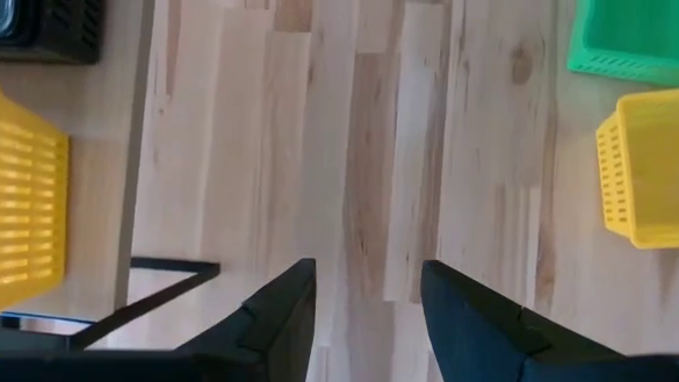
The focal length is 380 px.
To reach the black basket at pixel [51, 34], the yellow basket at pixel [655, 132] would have to move horizontally in the image, toward the left.
direction to move the black basket at pixel [51, 34] to reach the green basket at pixel [638, 38], left or right: right
Vertical direction of the yellow basket at pixel [655, 132] from the black basket at pixel [51, 34] in the frame: down
Sliding the yellow basket at pixel [655, 132] over to the green basket at pixel [638, 38] would move it in the image in this vertical direction: up.
With the black basket at pixel [51, 34] as reference, camera depth of the yellow basket at pixel [655, 132]: farther.
depth from camera, the black basket at pixel [51, 34] vs the green basket at pixel [638, 38]: closer
